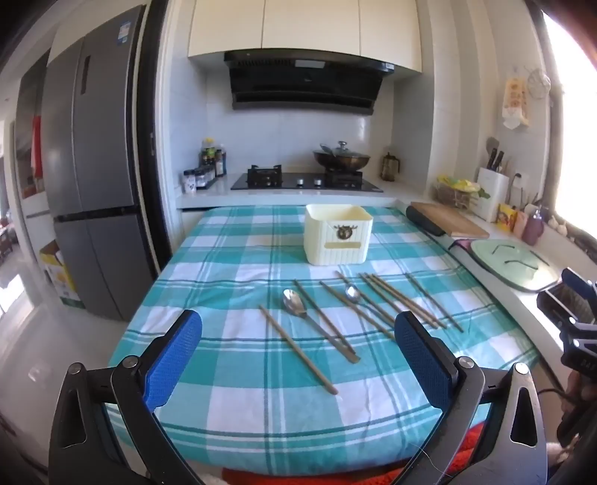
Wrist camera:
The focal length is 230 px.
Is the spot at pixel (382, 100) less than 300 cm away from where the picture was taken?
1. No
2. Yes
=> 2. Yes
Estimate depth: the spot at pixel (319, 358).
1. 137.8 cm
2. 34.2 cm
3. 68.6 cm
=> 2. 34.2 cm
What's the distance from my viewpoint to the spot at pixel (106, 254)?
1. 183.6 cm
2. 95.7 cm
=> 2. 95.7 cm
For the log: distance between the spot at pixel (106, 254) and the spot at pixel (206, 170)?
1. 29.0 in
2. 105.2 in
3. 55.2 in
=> 1. 29.0 in
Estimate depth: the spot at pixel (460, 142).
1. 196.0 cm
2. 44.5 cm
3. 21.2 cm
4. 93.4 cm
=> 4. 93.4 cm
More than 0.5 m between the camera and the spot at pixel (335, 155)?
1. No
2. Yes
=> 2. Yes
